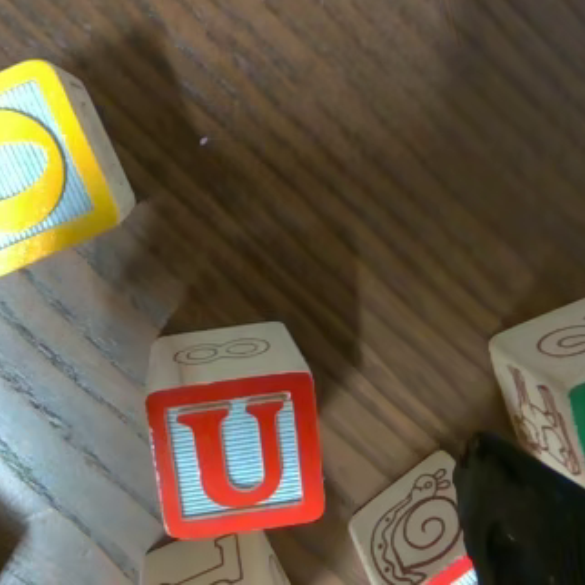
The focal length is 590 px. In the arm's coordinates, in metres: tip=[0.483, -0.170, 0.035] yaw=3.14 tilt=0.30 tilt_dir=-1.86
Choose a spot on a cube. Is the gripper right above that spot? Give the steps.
Cube: at (2, 149)
Going straight down, the gripper lands at: (202, 442)
Gap right in the picture: about -0.032 m
Gap up in the picture: about 0.050 m
Picture right, in the arm's axes = (cos(yaw), sin(yaw)) = (cos(3.14), sin(3.14)) = (-1.000, 0.002)
Picture up, in the arm's axes = (-sin(yaw), cos(yaw)) = (-0.002, -1.000)
Move = gap right * picture right + gap up * picture up = -0.032 * (-1.000, 0.002) + 0.050 * (-0.002, -1.000) = (0.032, -0.050) m
Target = tip + move = (0.483, -0.170) + (0.032, -0.050) = (0.515, -0.220) m
Length of the move = sqrt(0.032^2 + (-0.050)^2) = 0.059 m
Lined up (within 0.02 m)? 0.059 >= 0.02, so no
